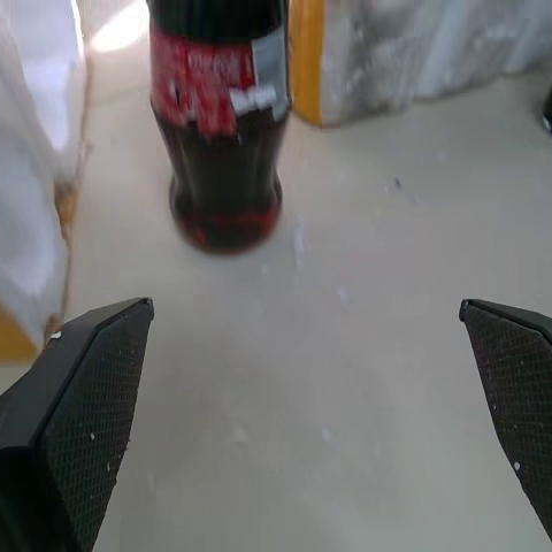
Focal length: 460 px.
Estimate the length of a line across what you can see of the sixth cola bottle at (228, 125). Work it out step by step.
True size ≈ 5.1 cm
Edge pixels: (160, 126), (286, 125)
Size in the image = √((286 − 160)² + (126 − 125)²) = 126 px
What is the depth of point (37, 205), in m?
0.208
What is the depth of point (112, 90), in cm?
31.1
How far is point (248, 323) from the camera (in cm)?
20.6
